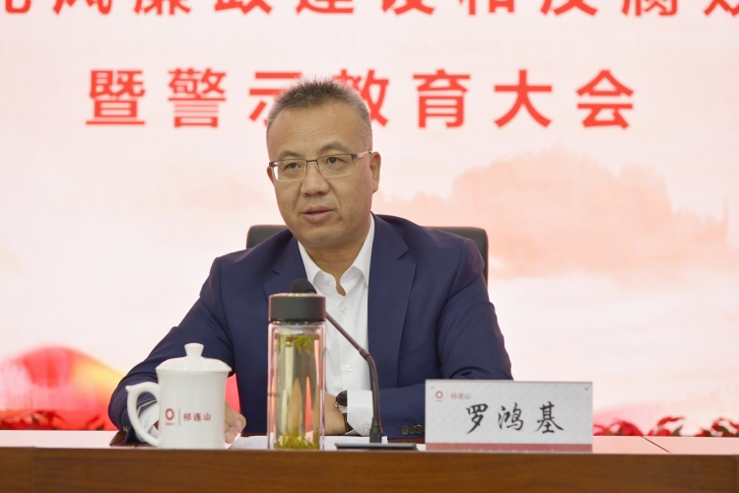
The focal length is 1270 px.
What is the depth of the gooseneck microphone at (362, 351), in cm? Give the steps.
Edges: (304, 278), (371, 443)
Real size across the view ≈ 23.2 cm
Size in pixels = sqrt((371 - 304)^2 + (443 - 278)^2) = 178 px
Distance = focal length * real size / size in pixels = 1270 * 23.2 / 178 = 165.5 cm
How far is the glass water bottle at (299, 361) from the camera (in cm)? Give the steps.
Edges: (296, 293), (293, 450)
Real size across the view ≈ 18.9 cm
Size in pixels = sqrt((296 - 293)^2 + (450 - 293)^2) = 157 px
Distance = focal length * real size / size in pixels = 1270 * 18.9 / 157 = 152.9 cm
